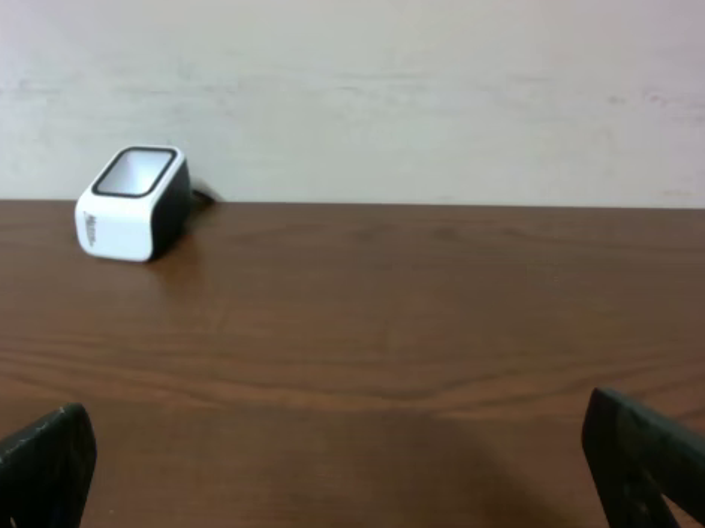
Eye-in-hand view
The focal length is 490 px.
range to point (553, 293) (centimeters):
43.8
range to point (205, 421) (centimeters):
31.0
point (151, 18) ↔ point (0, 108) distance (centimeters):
23.6
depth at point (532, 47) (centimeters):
51.8
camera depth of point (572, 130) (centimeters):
56.0
